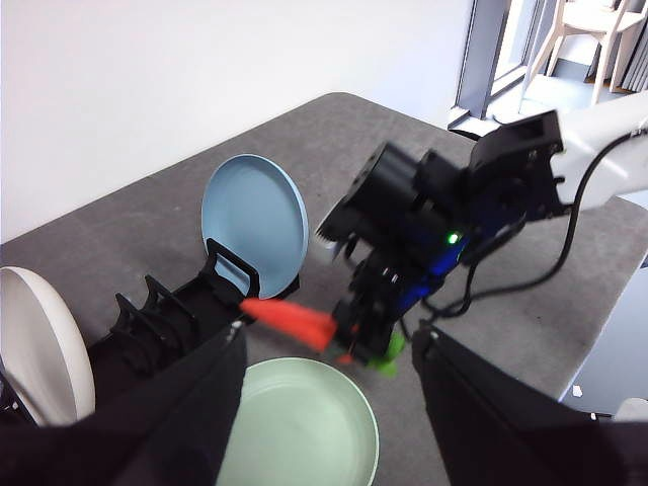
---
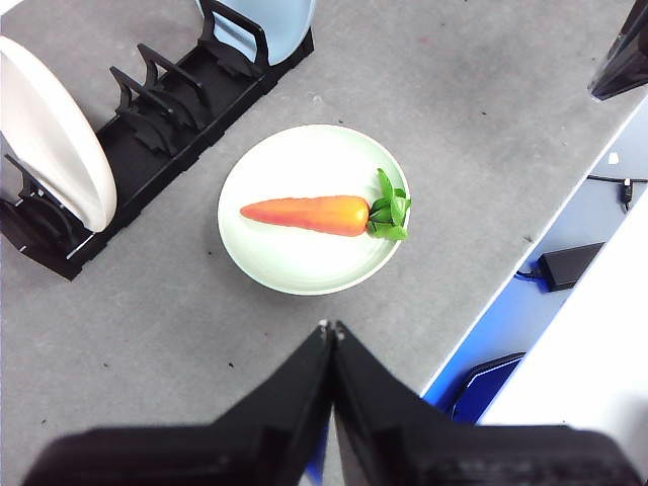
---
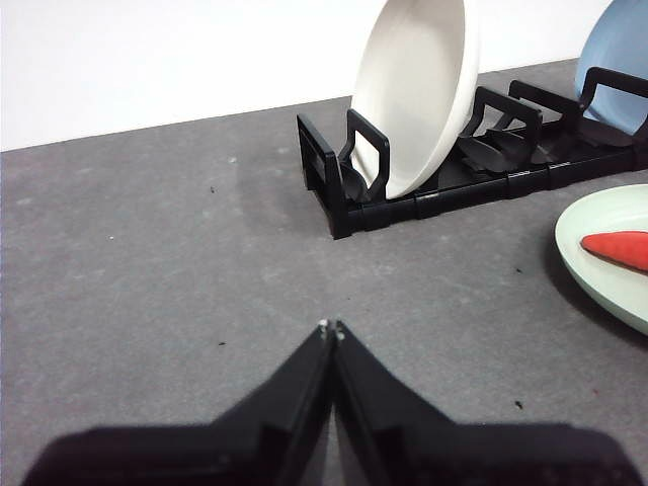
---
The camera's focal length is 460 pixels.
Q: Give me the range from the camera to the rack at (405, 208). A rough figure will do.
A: 408 mm, roughly.
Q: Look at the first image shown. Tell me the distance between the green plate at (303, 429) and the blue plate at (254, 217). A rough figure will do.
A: 292 mm or so.
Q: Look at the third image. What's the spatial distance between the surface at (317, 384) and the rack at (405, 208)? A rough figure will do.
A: 324 mm
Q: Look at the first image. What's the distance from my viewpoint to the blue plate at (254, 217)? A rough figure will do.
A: About 654 mm from the camera.
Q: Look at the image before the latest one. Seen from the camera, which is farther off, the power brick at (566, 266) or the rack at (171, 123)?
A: The power brick is the more distant one.
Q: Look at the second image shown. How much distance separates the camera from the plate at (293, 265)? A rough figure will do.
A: 476 mm.
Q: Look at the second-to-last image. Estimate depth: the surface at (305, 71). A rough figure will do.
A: It's about 591 mm away.
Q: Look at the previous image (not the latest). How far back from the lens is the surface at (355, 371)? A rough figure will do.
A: Estimated at 98 mm.
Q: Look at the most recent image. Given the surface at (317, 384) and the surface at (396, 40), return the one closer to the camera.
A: The surface at (317, 384) is closest.
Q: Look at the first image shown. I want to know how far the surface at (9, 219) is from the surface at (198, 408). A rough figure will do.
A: Just about 829 mm.
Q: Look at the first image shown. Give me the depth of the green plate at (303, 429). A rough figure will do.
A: Depth: 520 mm.
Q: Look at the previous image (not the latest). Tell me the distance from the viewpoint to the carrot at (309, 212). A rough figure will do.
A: It's roughly 472 mm from the lens.
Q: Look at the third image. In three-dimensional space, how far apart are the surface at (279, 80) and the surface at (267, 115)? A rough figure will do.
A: roughly 67 mm
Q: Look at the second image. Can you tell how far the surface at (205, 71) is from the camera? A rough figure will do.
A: Estimated at 593 mm.
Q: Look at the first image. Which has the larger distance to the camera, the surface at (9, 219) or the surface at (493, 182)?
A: the surface at (9, 219)
